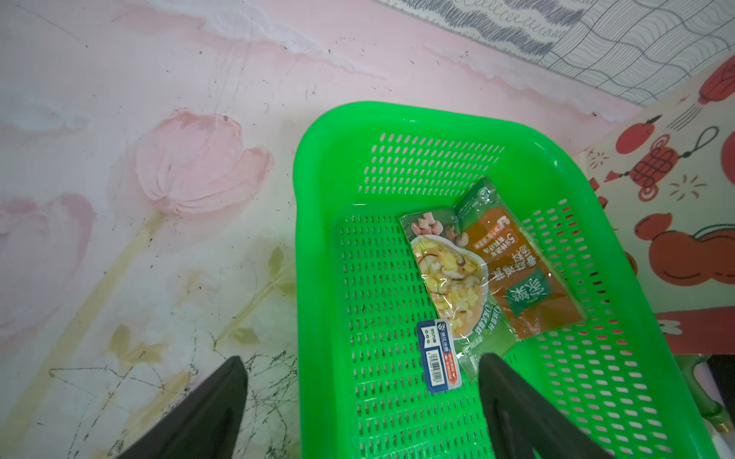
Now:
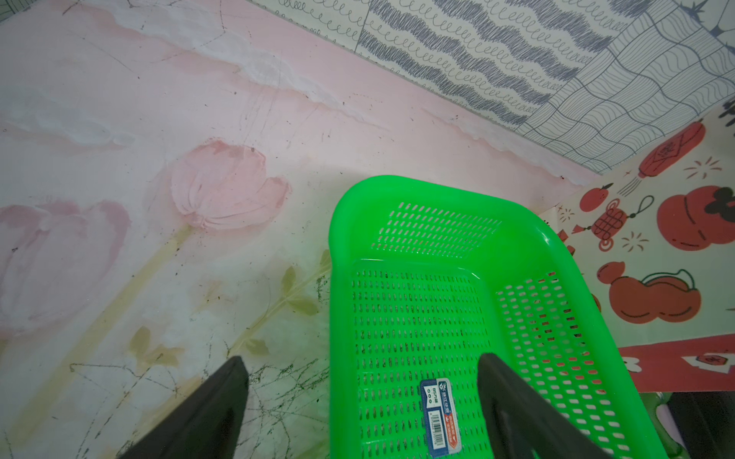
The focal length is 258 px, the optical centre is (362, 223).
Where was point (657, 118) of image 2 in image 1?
[722, 26]
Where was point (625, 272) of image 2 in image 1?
[672, 225]
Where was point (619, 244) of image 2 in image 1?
[666, 192]
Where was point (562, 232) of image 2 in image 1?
[592, 181]
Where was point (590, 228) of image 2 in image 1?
[629, 174]
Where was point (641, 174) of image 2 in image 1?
[702, 100]
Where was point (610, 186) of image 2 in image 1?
[657, 119]
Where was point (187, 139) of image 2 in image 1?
[149, 114]
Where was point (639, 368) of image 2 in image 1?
[679, 331]
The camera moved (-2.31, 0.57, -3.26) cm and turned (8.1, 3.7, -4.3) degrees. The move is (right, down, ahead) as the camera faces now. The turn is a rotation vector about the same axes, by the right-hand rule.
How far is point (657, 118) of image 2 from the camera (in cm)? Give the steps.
Same point in image 1: (722, 26)
Lens distortion: small, but non-square pixels can throw off triangulation
Estimated depth ≈ 56.7 cm
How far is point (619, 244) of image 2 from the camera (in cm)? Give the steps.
Same point in image 1: (666, 192)
Lens distortion: small
Corrected for the turn = (666, 192) rotated by (-8.1, -3.7, 4.3) degrees = (629, 250)
Shift in x = 629 − 619 = 10 px
Pixels from centre = 629 − 362 = 267 px
Depth = (focal length × move right − pixels from centre × move ahead) / shift = (258 × (-2.31) − 267 × (-3.26)) / 10 = (-595.98 − (-870.42)) / 10 = 274.44 / 10 = 27.4 cm
